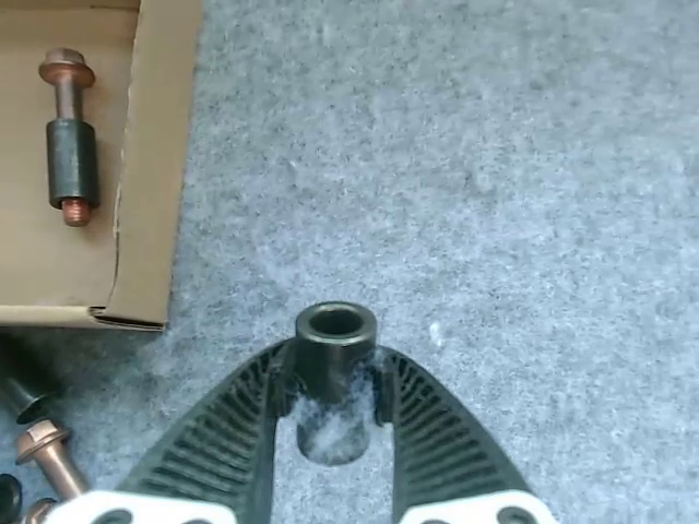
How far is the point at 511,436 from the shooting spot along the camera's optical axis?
0.627 ft

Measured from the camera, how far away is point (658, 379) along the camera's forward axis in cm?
19.2

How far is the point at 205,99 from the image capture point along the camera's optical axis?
22.3 cm

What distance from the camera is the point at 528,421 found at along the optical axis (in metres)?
0.192

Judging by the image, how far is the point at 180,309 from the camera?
205mm

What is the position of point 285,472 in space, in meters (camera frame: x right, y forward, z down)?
(-0.030, 0.191, 0.081)

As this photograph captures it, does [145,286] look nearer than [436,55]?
Yes

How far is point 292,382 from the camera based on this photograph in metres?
0.115

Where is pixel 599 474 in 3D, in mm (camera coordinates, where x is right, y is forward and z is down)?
(90, 187, 80)

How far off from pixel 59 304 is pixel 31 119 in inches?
3.44

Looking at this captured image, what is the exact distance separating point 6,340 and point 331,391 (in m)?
0.159

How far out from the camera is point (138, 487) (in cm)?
7.8

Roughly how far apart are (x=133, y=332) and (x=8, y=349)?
4.6 centimetres

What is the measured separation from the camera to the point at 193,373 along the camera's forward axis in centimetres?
20.0

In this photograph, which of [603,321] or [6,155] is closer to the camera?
[603,321]

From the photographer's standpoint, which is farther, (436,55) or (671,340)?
(436,55)

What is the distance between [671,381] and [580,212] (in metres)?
0.075

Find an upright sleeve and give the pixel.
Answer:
[331,334]
